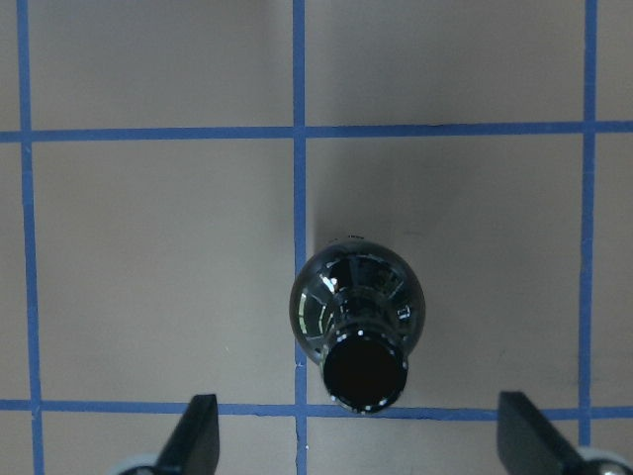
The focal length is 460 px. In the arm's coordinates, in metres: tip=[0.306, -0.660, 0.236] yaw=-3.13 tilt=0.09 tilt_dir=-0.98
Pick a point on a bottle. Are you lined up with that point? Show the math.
Bottle: pixel (368, 329)
Going straight down, the gripper lands at: (354, 403)
Gap right in the image ~ 0.004 m
Gap up in the image ~ 0.029 m
Image right, in the arm's axes = (cos(yaw), sin(yaw)) = (cos(-3.13), sin(-3.13)) = (-1.000, -0.012)
Image up, in the arm's axes = (-sin(yaw), cos(yaw)) = (0.012, -1.000)
Move = gap right * image right + gap up * image up = 0.004 * (-1.000, -0.012) + 0.029 * (0.012, -1.000) = (-0.004, -0.029) m
Goal = tip + move = (0.306, -0.660) + (-0.004, -0.029) = (0.302, -0.689) m
Length of the move = sqrt((-0.004)**2 + (-0.029)**2) = 0.029 m
Lined up (within 0.02 m)? 0.029 >= 0.02, so no
